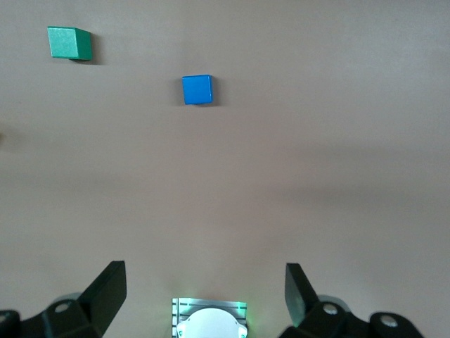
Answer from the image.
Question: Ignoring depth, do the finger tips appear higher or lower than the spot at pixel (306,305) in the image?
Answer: higher

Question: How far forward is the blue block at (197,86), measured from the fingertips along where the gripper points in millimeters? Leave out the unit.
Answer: 350

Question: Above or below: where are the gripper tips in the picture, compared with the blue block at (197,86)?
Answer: below

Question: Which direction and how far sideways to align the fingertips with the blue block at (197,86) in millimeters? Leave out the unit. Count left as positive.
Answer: +38

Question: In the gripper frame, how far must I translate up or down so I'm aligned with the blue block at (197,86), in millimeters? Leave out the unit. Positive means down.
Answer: -172

